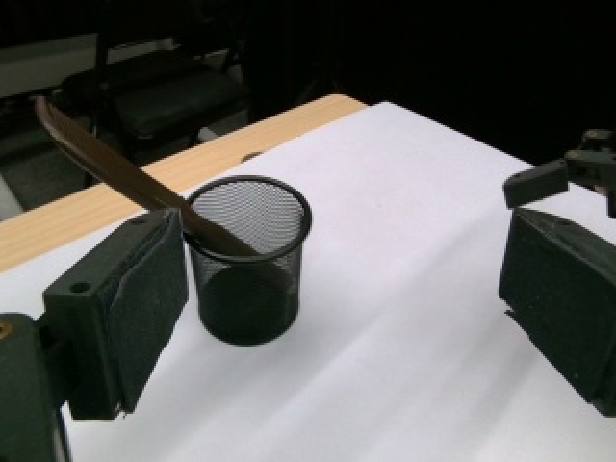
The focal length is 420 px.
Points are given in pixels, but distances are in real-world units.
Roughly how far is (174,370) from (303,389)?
95mm

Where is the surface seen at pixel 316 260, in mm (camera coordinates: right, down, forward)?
(9, 28, 396)

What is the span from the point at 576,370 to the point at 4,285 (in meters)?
0.408

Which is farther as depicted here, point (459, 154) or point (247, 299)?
point (459, 154)

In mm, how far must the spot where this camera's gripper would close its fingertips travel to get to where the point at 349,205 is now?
354

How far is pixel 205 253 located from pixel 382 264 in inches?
7.64

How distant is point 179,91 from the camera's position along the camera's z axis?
113.3cm

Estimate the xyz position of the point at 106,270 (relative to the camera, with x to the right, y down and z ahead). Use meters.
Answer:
(-0.035, 0.007, 0.073)

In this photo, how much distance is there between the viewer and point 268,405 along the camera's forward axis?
28.9 cm

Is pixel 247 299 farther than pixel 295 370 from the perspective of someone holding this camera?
No

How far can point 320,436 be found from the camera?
0.276 m

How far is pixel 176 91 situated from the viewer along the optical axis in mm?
1132

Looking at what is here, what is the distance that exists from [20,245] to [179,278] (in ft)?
1.308

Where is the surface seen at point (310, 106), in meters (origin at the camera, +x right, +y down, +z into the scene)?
(0.005, -0.203, 0.681)

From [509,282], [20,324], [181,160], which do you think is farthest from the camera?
[181,160]

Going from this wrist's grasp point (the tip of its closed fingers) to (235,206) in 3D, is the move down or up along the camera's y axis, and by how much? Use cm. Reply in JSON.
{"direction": "up", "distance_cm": 2.5}

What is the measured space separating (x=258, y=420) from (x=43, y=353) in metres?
0.246

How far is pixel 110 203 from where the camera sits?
1.528 ft

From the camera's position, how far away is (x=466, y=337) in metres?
0.341

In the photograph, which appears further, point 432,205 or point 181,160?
point 181,160

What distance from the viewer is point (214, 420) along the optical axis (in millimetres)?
279

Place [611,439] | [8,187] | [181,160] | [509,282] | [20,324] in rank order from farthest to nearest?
[8,187] → [181,160] → [611,439] → [509,282] → [20,324]

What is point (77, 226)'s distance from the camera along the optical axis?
433mm

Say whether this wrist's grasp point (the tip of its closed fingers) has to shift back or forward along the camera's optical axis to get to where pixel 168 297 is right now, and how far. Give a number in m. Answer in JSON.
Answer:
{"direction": "back", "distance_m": 0.019}

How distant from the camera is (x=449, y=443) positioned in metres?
0.276

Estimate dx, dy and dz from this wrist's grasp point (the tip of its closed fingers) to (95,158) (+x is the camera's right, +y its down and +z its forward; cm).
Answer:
(-11.8, -4.2, 9.5)

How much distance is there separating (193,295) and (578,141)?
1.118 m
